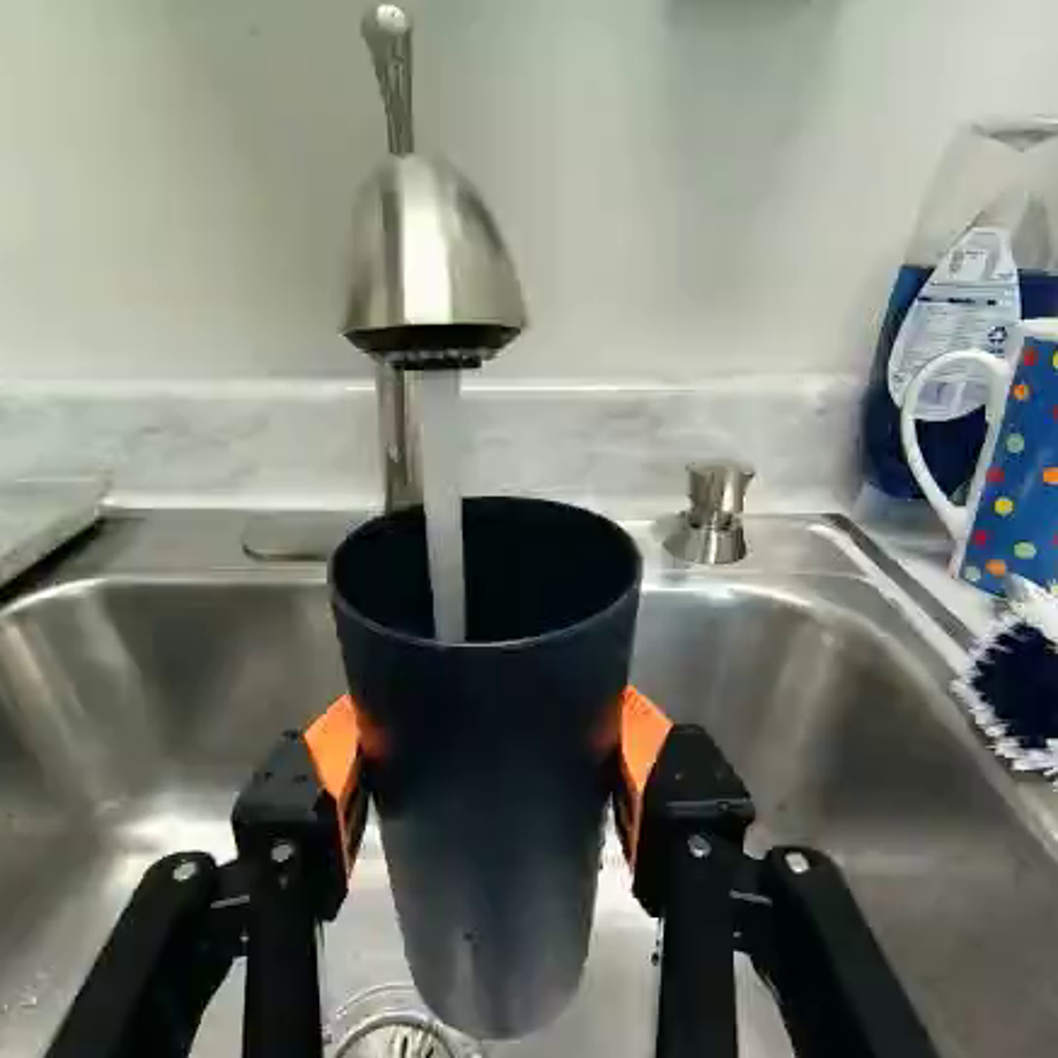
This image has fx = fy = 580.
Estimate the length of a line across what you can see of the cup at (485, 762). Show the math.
True span ≈ 17.3 cm
Opposite edges: (485, 499), (485, 1037)
Span in pixels = 1037 - 499 = 538 px
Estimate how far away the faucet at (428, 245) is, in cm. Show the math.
True span ≈ 4.0 cm
Opposite edges: (350, 264), (496, 230)
Span in pixels = √((496 - 350)² + (264 - 230)²) = 150 px
Distance = focal length × true span / span in pixels = 580 × 4.0 / 150 = 15.5 cm
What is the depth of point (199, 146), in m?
0.379
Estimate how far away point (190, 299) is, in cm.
43.0
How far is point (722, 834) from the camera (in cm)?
12.7
